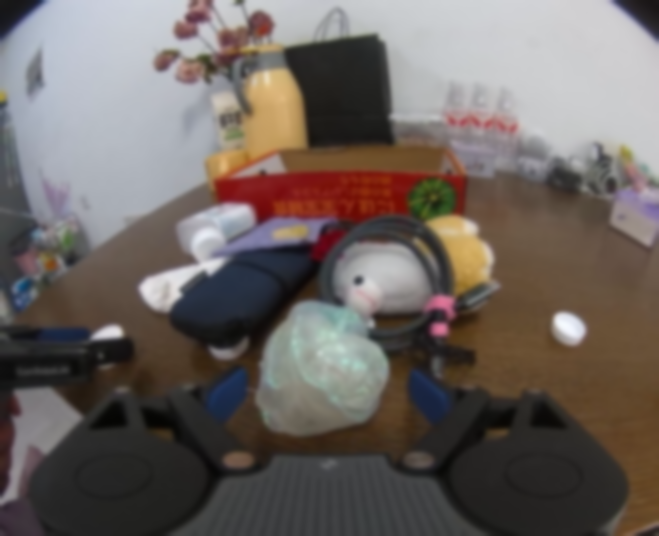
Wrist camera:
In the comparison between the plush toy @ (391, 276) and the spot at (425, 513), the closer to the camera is the spot at (425, 513).
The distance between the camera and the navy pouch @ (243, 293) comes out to 21.3 cm.
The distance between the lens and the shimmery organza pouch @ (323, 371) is 12.9 cm.
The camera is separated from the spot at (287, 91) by 52.9 cm.
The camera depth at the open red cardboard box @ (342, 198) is 35.9 cm.
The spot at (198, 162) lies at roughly 93.9 cm from the camera.
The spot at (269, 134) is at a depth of 56.3 cm.
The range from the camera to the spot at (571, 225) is 36.5 cm.
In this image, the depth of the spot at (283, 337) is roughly 14.4 cm.
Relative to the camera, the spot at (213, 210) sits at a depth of 35.2 cm.
